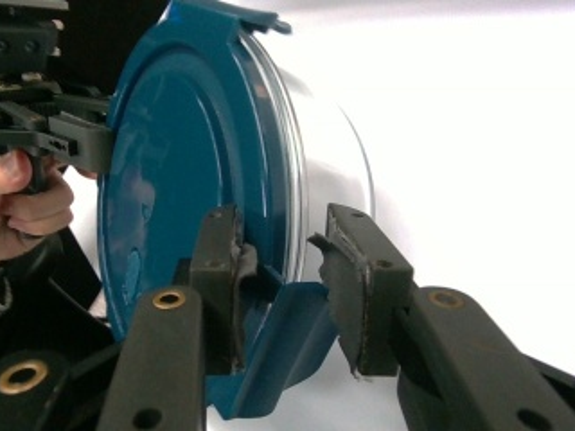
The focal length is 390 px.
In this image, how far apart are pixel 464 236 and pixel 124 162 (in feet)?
0.525

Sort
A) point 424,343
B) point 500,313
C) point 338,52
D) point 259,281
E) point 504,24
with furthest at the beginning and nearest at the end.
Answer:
point 338,52 → point 504,24 → point 500,313 → point 259,281 → point 424,343

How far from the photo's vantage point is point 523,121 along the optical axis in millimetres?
166

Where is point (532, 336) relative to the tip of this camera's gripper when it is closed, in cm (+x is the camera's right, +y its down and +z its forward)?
(8.3, 3.4, 2.4)

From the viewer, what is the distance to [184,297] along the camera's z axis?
6.9cm

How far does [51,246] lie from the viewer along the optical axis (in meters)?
0.382

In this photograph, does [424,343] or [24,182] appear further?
[24,182]

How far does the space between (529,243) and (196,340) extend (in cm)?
13.5

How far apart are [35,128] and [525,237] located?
0.763 ft

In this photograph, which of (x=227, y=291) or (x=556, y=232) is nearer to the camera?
(x=227, y=291)

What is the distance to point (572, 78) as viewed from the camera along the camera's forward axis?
0.532 feet

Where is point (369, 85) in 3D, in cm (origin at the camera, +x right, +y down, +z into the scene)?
(4.5, -7.3, 22.3)

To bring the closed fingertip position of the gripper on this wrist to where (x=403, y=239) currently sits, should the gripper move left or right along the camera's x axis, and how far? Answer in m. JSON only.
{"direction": "right", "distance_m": 0.052}

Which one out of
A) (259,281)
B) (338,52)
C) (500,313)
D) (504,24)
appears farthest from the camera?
(338,52)

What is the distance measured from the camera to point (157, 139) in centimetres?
16.6

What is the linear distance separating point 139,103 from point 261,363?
0.135m

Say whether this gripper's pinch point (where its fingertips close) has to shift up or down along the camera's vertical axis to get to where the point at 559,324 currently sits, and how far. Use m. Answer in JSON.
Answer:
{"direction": "down", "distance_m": 0.029}

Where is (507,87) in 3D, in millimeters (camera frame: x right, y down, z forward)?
(93, -55, 176)

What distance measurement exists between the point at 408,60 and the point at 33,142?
207 mm

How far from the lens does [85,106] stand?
238 mm

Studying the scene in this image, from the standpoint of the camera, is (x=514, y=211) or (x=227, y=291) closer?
(x=227, y=291)

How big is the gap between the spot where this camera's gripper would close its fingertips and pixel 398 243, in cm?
8.2

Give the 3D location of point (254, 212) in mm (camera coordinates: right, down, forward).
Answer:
(-9, -1, 100)

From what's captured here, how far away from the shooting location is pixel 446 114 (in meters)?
0.188

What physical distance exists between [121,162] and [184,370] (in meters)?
0.169

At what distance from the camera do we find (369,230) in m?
0.091

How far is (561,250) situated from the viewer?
142mm
